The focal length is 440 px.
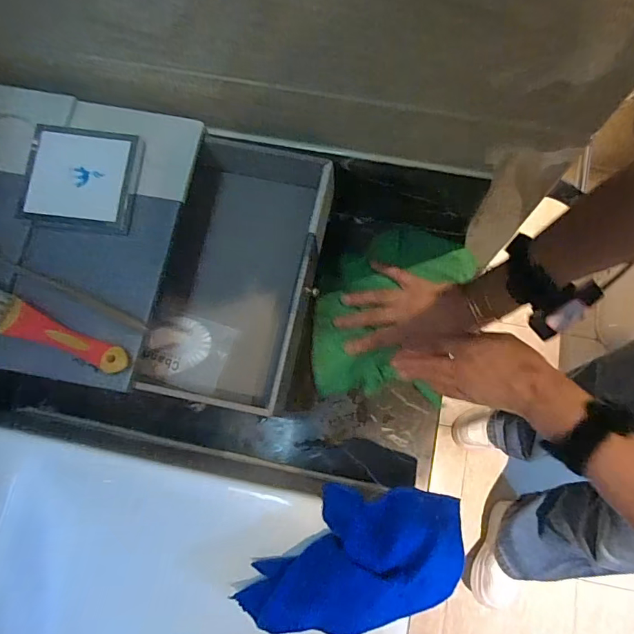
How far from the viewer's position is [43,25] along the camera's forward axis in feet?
1.254

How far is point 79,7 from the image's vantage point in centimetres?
35.6

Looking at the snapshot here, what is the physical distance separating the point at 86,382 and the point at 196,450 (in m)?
0.152

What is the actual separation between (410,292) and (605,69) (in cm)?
24.6

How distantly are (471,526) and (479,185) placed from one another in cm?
91.3

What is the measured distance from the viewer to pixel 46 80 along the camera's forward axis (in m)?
0.445

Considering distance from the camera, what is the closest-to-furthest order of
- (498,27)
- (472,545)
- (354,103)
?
(498,27)
(354,103)
(472,545)

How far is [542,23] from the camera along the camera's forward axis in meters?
0.268

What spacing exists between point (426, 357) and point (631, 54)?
0.927 feet

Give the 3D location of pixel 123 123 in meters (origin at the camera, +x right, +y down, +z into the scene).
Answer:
(-0.174, -0.175, 0.428)

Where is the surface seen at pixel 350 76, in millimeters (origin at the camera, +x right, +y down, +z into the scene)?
(27, -183, 349)

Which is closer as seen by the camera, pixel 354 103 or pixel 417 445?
pixel 354 103

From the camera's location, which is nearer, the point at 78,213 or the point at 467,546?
the point at 78,213

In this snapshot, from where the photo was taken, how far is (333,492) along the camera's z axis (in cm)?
32.7

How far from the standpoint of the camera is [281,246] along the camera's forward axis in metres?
0.456

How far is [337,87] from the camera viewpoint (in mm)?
365

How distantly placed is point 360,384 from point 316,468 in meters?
0.101

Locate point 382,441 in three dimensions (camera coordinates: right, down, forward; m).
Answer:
(0.071, 0.133, 0.462)

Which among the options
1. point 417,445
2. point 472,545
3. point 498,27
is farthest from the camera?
point 472,545

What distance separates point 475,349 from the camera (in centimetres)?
39.8

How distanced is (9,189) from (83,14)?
0.159m

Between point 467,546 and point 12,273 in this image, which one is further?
point 467,546

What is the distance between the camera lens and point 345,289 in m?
0.497
